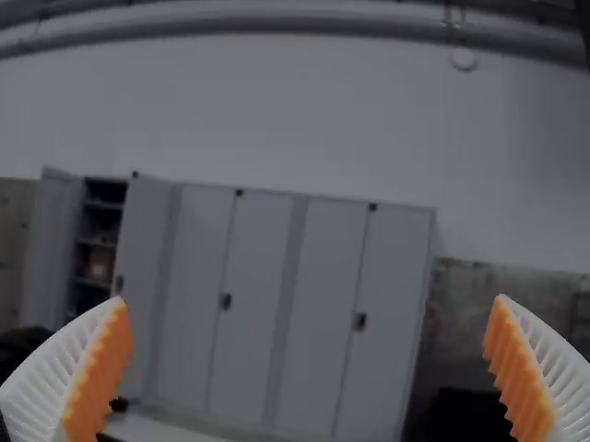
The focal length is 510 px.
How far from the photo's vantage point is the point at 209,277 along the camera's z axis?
3.892 meters

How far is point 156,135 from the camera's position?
15.772ft

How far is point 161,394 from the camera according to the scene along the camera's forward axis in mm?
3870

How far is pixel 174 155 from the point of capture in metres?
4.723

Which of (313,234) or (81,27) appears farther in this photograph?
(81,27)

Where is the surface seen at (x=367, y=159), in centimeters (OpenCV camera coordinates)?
(56.4, -60.9, 434.4)

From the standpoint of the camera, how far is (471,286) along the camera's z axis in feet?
13.063

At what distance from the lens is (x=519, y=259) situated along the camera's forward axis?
12.966 ft

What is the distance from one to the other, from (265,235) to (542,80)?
2.954 metres

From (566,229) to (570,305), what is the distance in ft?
2.174

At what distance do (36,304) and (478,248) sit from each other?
3814mm

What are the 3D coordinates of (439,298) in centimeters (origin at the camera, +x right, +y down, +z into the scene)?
(112.4, 55.9, 402.2)

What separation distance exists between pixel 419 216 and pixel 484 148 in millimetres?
1112

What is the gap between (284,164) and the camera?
176.56 inches

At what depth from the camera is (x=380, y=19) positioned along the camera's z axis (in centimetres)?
441.1

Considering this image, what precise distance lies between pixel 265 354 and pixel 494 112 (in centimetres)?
285.0

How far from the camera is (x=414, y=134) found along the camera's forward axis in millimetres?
4297

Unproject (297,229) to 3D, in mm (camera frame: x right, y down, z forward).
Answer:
(-33, -6, 3787)

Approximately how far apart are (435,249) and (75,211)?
125.65 inches

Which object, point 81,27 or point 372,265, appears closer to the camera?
point 372,265
